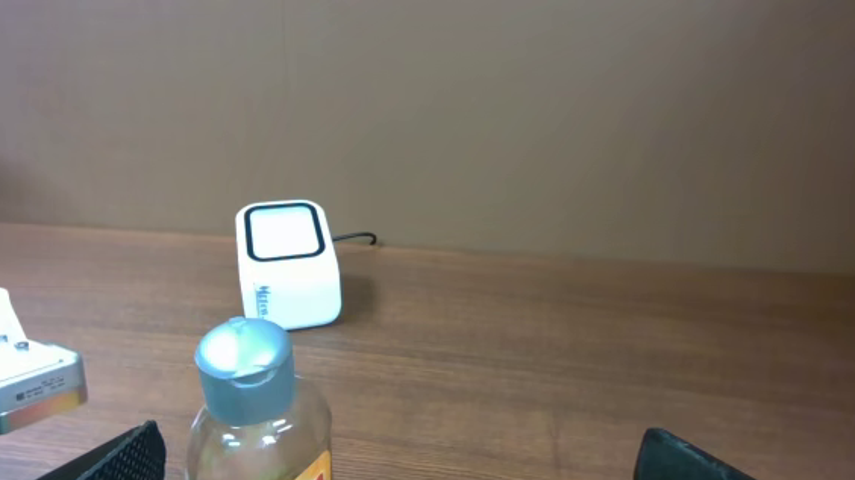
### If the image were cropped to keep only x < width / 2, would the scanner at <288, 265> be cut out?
No.

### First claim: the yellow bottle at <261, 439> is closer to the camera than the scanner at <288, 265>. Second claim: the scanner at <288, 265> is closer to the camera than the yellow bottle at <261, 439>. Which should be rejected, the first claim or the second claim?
The second claim.

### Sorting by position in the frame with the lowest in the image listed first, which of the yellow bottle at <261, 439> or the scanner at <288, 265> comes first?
The yellow bottle.

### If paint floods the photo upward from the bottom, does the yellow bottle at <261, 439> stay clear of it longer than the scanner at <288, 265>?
No.

